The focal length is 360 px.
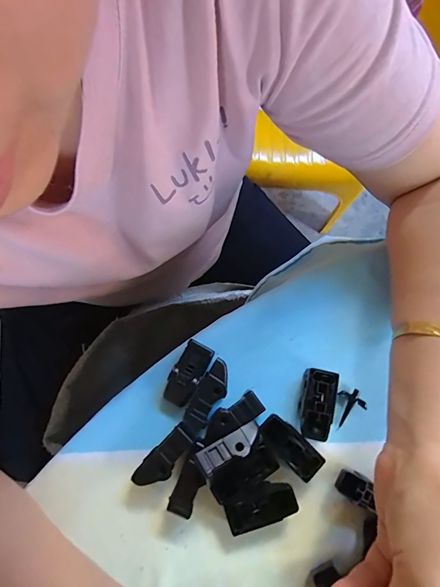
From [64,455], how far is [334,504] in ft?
0.667

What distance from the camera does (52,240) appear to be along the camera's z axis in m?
0.255

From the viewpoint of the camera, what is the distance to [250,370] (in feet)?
0.932

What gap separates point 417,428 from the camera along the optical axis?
195 mm

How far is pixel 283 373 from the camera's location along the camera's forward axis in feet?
0.916

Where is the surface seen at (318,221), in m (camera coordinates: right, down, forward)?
(0.330, -0.239, 1.199)

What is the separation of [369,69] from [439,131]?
0.084 meters

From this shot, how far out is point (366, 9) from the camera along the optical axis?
0.181 metres

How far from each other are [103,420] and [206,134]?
0.220 metres

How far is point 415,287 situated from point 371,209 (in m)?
1.045

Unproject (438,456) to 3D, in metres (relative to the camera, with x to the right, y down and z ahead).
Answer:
(0.111, 0.082, 0.182)

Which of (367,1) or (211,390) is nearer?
(367,1)

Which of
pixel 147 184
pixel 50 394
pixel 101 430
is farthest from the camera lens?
pixel 50 394

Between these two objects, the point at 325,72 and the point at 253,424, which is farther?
the point at 253,424

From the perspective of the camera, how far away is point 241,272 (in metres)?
0.535

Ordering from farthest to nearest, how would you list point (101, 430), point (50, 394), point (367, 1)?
point (50, 394) → point (101, 430) → point (367, 1)

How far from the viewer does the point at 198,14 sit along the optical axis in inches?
6.68

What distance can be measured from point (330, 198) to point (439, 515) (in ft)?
3.581

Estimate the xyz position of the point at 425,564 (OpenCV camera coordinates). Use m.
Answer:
(0.094, 0.124, 0.164)

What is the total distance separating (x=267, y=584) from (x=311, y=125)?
0.311 metres

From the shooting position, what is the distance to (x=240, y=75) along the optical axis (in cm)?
19.6

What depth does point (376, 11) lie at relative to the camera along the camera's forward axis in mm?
184

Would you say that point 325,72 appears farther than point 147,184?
No
